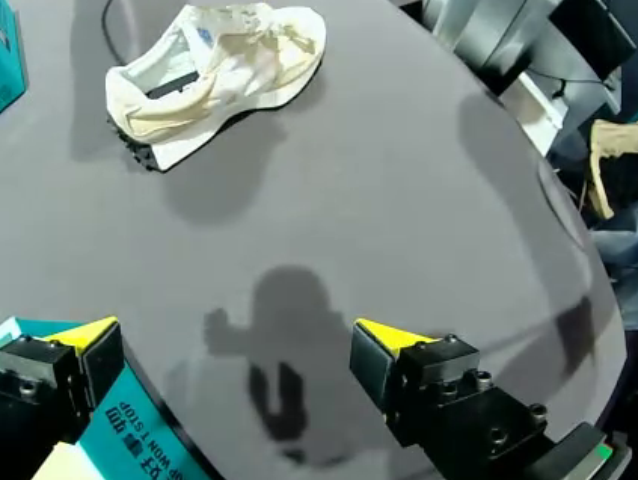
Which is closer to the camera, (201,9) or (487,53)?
(201,9)

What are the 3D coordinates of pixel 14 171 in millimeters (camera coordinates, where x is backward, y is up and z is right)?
(-271, 84, -398)

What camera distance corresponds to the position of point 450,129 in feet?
1.269

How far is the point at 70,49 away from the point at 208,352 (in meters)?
0.511

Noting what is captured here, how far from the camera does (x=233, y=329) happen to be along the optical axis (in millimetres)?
287

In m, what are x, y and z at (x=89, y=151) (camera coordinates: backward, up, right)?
(-0.299, 0.104, -0.271)

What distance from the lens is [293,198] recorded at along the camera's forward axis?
327 millimetres

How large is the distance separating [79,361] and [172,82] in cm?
32.4

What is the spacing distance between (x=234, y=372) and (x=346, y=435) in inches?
5.18

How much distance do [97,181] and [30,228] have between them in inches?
4.29

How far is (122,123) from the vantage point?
0.780 feet

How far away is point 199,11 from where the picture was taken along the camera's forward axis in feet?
0.793

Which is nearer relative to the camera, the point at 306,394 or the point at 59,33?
the point at 306,394

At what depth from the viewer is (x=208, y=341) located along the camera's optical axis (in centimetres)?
28.0

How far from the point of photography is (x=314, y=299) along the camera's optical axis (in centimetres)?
30.7

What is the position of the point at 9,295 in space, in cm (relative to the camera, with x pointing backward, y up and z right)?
(-23.9, -7.9, -35.4)

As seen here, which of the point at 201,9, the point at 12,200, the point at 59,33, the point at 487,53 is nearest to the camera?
the point at 201,9

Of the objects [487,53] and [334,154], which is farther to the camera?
[487,53]

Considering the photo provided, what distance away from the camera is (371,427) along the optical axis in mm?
286

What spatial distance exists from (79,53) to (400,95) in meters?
0.493

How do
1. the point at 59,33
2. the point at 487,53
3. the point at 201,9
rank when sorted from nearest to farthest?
1. the point at 201,9
2. the point at 59,33
3. the point at 487,53

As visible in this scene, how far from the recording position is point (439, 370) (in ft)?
0.242

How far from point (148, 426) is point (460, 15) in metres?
0.926
